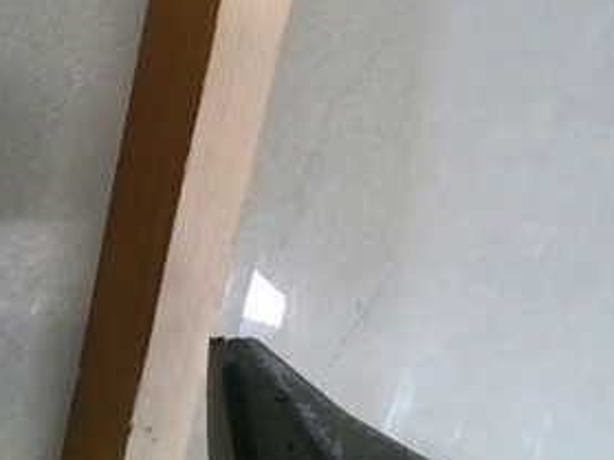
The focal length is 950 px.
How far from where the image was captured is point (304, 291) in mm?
216

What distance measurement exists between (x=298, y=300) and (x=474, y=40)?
70 mm

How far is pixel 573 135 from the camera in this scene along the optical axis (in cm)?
26.1

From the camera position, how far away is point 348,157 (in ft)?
0.688

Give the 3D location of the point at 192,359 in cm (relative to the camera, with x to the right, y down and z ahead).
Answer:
(-2.2, 2.4, 17.7)

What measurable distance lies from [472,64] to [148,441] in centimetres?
11.2

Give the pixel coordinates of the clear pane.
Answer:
(557, 104)

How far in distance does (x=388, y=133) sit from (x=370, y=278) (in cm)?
3.5

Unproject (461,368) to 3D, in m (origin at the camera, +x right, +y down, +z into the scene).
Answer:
(0.039, 0.037, 0.267)

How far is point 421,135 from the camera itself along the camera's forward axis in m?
0.222

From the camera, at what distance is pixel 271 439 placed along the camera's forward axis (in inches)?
4.51

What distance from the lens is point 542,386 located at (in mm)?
298

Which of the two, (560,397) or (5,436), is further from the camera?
(560,397)

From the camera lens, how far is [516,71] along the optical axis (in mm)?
236

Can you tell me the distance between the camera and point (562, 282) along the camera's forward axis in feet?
0.933

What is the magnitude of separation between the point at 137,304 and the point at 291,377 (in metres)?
0.049

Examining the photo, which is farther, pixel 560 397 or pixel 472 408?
pixel 560 397

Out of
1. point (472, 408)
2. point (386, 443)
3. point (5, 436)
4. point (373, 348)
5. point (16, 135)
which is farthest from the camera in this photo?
point (472, 408)
